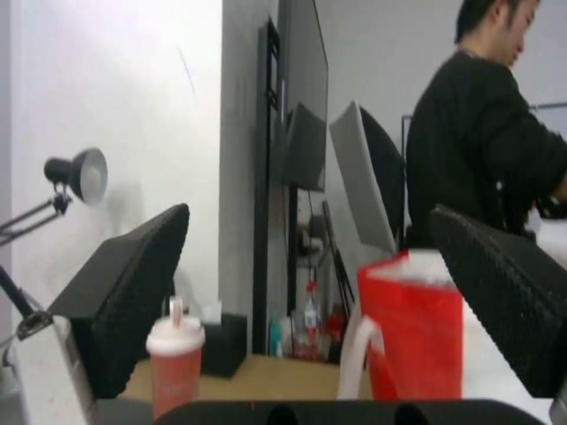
- real distance the surface at (12, 131) to the surface at (123, 93): 20 in
- the surface at (12, 131) camera range: 42 in
- camera range to the surface at (398, 127): 118 in
- estimated 3D distance, the surface at (398, 127) to the surface at (264, 18): 88 in
